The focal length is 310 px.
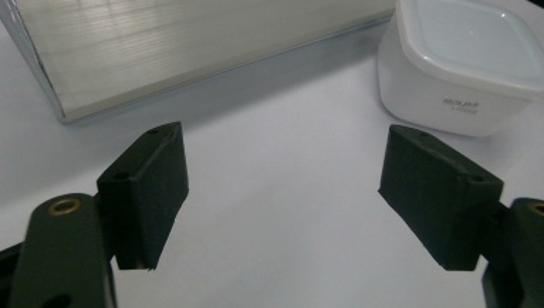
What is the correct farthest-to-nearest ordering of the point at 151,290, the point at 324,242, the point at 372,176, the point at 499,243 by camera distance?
the point at 372,176
the point at 324,242
the point at 151,290
the point at 499,243

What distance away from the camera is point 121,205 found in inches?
2.88

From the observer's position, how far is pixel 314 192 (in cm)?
21.6

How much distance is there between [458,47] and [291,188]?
164 millimetres

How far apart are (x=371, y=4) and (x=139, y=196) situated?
370 mm

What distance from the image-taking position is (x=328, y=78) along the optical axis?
0.29 metres

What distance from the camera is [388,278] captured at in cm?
18.8

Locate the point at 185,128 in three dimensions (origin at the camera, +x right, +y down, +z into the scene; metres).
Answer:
(-0.065, -0.019, 0.230)

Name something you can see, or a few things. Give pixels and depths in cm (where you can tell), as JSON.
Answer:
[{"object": "wire rack", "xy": [139, 39]}, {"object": "container", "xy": [463, 63], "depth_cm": 22.2}]

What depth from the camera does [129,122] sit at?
8.84 inches

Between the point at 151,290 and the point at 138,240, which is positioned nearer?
the point at 138,240

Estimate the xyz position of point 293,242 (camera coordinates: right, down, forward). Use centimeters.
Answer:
(1.3, 5.5, 19.2)

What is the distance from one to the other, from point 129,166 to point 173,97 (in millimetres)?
181

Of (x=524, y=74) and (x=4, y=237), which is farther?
(x=524, y=74)

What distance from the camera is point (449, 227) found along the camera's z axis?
80mm

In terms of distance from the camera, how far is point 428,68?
22.0cm

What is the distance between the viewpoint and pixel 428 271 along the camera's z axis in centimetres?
19.5

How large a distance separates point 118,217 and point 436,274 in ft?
0.64
